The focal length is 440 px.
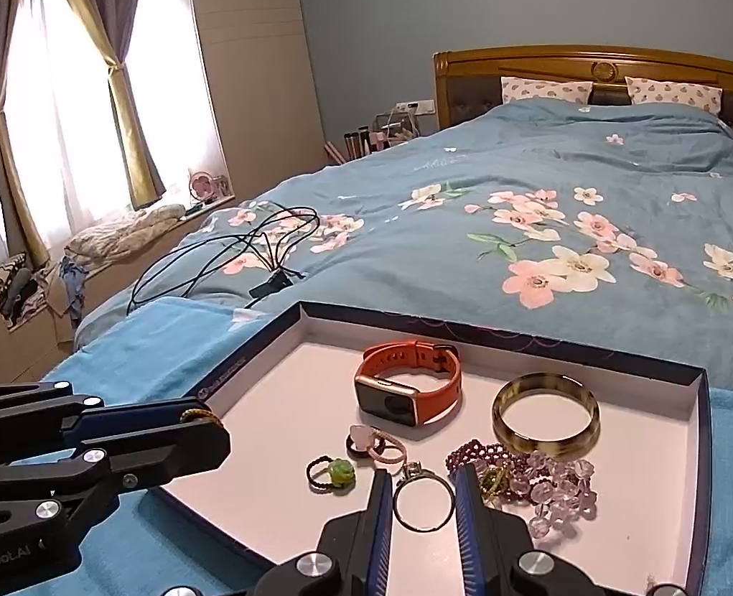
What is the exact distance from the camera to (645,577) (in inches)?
5.14

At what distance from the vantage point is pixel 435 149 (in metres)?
1.487

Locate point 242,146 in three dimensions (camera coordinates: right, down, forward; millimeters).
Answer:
(-750, -922, 2468)

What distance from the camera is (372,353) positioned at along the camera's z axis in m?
0.290

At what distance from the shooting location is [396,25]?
2252mm

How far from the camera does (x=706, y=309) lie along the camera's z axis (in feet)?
1.331

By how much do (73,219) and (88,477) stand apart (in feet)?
8.449

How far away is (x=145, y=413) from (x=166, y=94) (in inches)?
107.24

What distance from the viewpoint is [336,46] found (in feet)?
8.371

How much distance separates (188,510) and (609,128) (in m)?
1.785

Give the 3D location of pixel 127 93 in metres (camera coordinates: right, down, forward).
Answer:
(-1.382, -1.218, 2.070)

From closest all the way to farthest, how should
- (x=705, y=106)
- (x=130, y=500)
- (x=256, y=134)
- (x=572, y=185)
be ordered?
(x=130, y=500) → (x=572, y=185) → (x=705, y=106) → (x=256, y=134)

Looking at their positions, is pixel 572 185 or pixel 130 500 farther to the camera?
pixel 572 185

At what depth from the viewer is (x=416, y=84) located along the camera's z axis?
237.9 cm

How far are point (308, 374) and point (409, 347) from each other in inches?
3.09

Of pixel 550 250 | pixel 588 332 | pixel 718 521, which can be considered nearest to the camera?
pixel 718 521

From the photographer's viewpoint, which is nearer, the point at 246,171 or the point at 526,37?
the point at 526,37

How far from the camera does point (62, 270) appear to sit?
176.5 cm

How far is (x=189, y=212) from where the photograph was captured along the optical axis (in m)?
2.342

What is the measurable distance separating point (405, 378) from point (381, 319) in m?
0.050

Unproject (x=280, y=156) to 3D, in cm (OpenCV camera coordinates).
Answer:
(-56.1, -91.2, 270.0)

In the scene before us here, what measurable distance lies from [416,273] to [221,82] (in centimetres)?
230.0

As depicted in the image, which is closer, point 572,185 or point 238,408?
point 238,408
